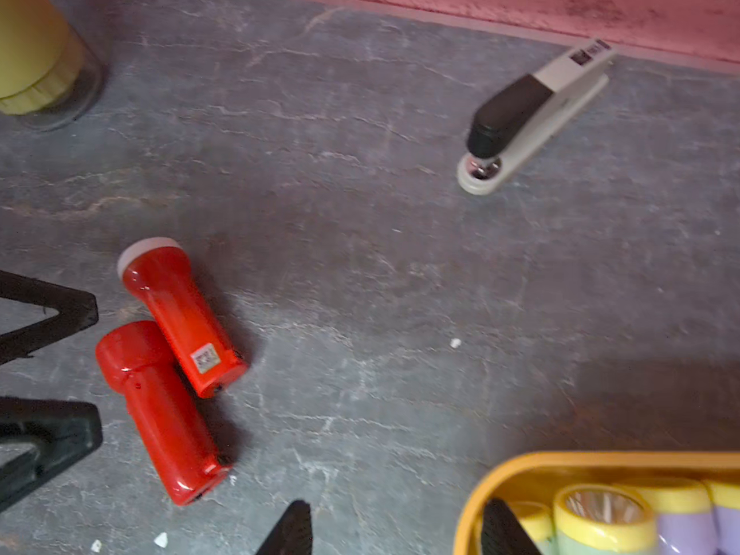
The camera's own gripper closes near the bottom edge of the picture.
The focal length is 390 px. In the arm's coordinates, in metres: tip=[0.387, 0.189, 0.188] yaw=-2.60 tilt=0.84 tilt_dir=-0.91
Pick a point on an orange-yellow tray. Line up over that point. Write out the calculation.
Orange-yellow tray: pixel (680, 460)
Where the gripper would land: (428, 488)
Gap right in the image ≈ 0.125 m
Gap up in the image ≈ 0.016 m
Image right, in the arm's axes = (cos(yaw), sin(yaw)) = (cos(-2.60), sin(-2.60)) = (-0.857, -0.516)
Image up, in the arm's axes = (-sin(yaw), cos(yaw)) = (0.516, -0.857)
Move = gap right × image right + gap up × image up = 0.125 × (-0.857, -0.516) + 0.016 × (0.516, -0.857) = (-0.099, -0.078) m
Target = tip + move = (0.387, 0.189) + (-0.099, -0.078) = (0.288, 0.111) m
Distance to move = √((-0.099)² + (-0.078)²) = 0.126 m
Lined up before the move (within 0.02 m)? 0.126 ≥ 0.02, so no
